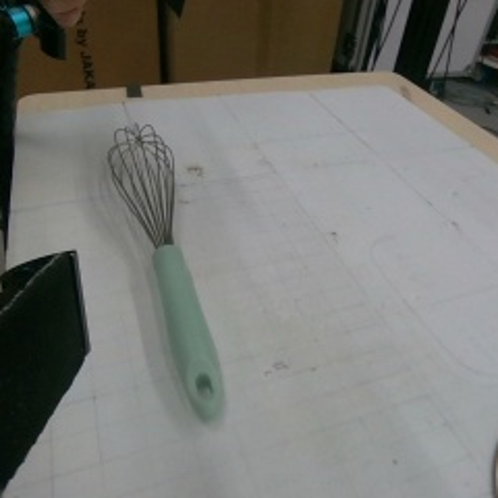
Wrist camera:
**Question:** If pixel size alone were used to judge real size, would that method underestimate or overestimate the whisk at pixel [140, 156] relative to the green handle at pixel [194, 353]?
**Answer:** Underestimate.

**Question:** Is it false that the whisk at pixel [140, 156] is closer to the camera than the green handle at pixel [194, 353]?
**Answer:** Yes.

